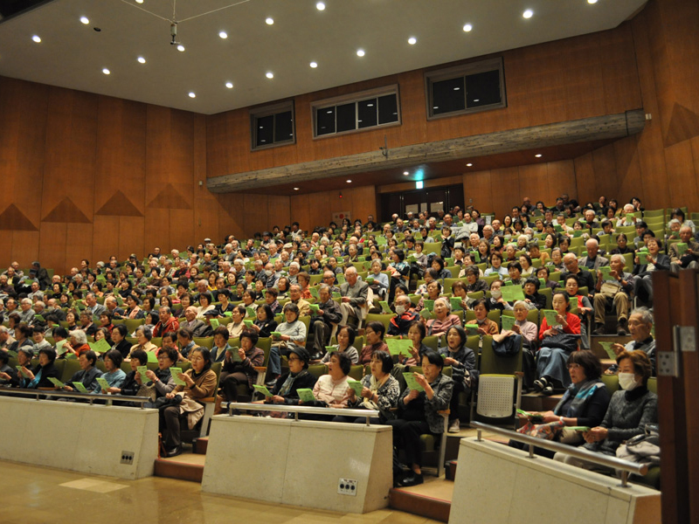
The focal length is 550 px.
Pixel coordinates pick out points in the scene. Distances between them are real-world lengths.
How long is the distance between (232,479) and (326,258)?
5.35 metres

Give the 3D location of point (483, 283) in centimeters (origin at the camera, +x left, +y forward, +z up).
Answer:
(-130, 528, -21)

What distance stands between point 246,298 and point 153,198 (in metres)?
7.38

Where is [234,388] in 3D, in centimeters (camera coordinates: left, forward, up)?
(87, 417, -95)

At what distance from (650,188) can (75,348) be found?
8.84 metres

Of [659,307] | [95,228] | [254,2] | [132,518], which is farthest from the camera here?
[95,228]

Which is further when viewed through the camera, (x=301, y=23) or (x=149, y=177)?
(x=149, y=177)

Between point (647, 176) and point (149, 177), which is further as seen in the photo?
point (149, 177)

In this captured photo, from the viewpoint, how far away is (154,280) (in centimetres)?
889

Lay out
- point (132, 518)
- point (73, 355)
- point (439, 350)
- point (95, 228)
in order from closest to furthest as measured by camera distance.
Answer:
point (132, 518) → point (439, 350) → point (73, 355) → point (95, 228)

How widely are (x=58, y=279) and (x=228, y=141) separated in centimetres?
501

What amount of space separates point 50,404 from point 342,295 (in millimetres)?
2883

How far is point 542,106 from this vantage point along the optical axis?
988cm

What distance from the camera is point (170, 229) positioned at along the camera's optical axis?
12.8 meters

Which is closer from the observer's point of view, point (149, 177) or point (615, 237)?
point (615, 237)

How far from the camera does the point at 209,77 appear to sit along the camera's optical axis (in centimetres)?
1118

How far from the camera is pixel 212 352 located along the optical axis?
471cm

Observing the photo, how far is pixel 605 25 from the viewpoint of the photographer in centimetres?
936

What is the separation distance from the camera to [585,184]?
34.5ft

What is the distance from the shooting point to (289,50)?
33.0 feet

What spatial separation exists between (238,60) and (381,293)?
652 cm

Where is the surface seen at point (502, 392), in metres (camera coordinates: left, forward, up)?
(-0.95, 3.38, -0.81)

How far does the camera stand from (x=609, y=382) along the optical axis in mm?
2673
